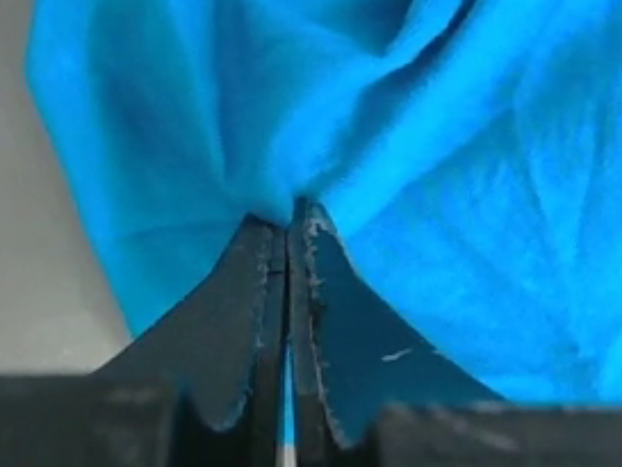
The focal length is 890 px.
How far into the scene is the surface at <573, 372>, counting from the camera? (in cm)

around 17.8 centimetres

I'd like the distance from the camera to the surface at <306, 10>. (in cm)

around 14.6 centimetres

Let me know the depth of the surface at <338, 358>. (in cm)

around 8.5 centimetres

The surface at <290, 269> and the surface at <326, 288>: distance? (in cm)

around 0.9 centimetres

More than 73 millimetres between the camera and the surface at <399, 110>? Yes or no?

yes

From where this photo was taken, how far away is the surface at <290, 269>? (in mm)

around 112 millimetres

